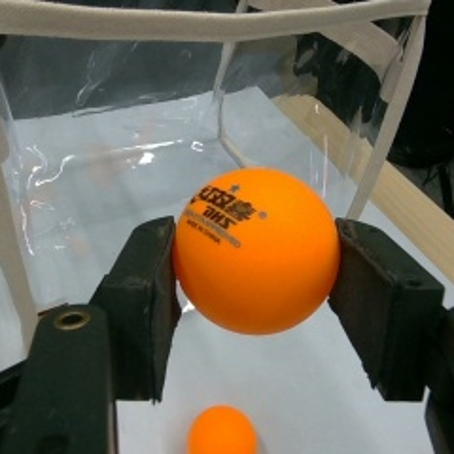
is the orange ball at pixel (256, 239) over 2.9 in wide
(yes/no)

no

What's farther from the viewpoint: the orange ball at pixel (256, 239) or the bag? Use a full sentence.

Ranking the orange ball at pixel (256, 239) and the bag by depth, the farther comes out as the bag.

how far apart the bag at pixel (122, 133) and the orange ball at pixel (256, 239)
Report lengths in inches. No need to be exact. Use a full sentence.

Between the bag at pixel (122, 133) and the orange ball at pixel (256, 239), the distance is 16 in.

